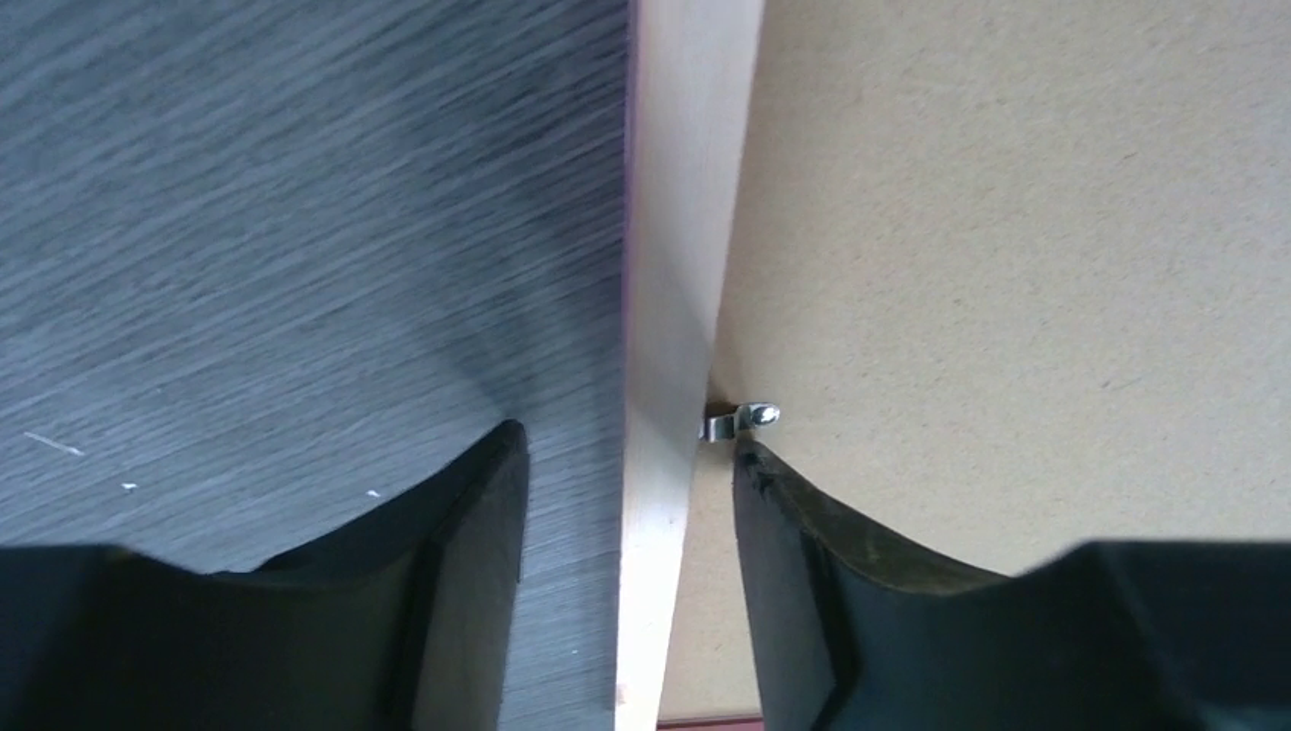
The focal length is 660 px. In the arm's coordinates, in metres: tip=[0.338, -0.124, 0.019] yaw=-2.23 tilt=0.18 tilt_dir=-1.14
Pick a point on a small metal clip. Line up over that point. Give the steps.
Small metal clip: pixel (746, 418)
Going straight down, the gripper lands at: (629, 426)
Error right in the image ≈ 0.029 m
Error up in the image ≈ -0.003 m
Image right, in the arm's axes = (cos(yaw), sin(yaw)) = (cos(-2.23), sin(-2.23)) = (-0.612, -0.790)
Image up, in the arm's axes = (-sin(yaw), cos(yaw)) = (0.790, -0.612)
Move = error right × image right + error up × image up = 0.029 × (-0.612, -0.790) + (-0.003) × (0.790, -0.612) = (-0.020, -0.021) m
Target = tip + move = (0.338, -0.124) + (-0.020, -0.021) = (0.318, -0.145) m
Distance to move = √((-0.020)² + (-0.021)²) = 0.029 m
Lined up already (within 0.02 m)? 0.029 ≥ 0.02, so no
